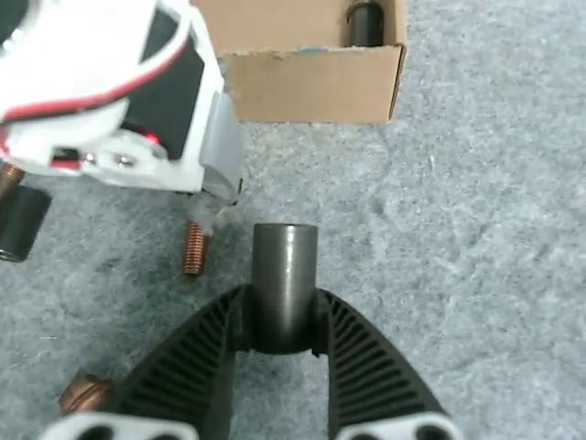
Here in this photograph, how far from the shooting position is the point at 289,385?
0.543ft

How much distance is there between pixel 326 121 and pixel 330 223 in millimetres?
60

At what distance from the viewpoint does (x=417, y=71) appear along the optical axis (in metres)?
0.235

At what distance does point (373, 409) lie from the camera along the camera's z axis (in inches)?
3.24

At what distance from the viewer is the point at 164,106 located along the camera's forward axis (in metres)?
0.111

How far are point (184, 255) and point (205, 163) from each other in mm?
75

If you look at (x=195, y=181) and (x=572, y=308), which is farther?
(x=572, y=308)

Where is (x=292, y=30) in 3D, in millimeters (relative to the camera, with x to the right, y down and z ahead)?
(-7, -116, 255)

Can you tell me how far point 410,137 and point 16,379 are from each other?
21.2 cm

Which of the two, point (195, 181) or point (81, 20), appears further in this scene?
point (195, 181)

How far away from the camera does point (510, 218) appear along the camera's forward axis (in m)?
0.191

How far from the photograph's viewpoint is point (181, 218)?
203mm

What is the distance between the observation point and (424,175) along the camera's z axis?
0.671 ft

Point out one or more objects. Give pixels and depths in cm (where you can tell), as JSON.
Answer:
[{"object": "boxed sleeve", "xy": [366, 14]}, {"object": "dark sleeve", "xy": [285, 267], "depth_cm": 10.6}]

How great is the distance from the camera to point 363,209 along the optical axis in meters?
0.198

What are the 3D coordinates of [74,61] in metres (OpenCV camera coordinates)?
(-0.052, -0.036, 0.094)

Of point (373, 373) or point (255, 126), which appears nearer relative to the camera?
point (373, 373)

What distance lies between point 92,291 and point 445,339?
0.156 m
